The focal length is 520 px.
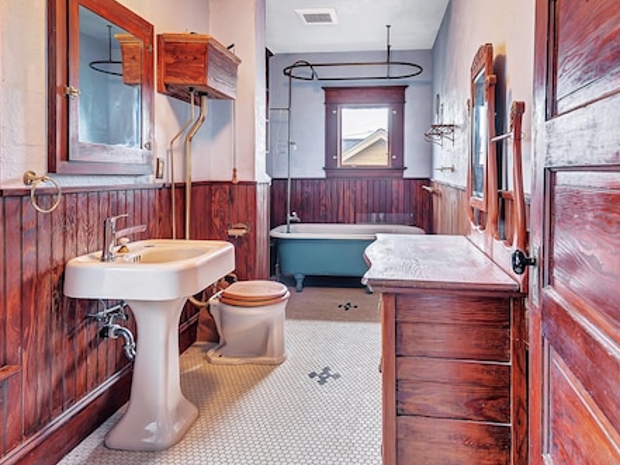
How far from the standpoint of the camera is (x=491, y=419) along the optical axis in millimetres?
1598

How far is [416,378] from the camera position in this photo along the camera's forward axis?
1628 mm

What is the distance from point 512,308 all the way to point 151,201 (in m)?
2.00

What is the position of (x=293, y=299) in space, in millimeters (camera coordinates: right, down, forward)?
(-157, 613, 4772)

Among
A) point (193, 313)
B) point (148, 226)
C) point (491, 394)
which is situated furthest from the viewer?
point (193, 313)

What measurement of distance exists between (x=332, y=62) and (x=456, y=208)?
9.66 feet

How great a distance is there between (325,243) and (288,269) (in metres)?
0.44

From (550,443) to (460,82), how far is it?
2.75 metres

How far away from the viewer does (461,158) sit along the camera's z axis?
10.8 feet

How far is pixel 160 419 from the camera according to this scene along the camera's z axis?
7.02ft

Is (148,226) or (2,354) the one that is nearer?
(2,354)

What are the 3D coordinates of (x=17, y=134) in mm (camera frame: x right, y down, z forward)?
(-1037, -349, 1808)

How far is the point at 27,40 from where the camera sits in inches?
72.0

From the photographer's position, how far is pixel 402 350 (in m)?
1.63

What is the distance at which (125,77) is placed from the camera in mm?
2494

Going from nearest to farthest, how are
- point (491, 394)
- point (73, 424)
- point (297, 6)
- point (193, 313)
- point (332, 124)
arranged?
point (491, 394) → point (73, 424) → point (193, 313) → point (297, 6) → point (332, 124)

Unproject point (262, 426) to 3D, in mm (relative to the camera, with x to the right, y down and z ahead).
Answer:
(-212, 854, 2315)

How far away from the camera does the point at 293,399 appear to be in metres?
2.60

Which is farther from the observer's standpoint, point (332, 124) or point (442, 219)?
point (332, 124)

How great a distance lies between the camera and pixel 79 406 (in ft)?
7.11

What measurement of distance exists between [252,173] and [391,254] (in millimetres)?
1935

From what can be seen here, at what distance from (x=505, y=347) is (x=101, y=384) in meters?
1.75

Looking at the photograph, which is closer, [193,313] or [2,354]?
[2,354]
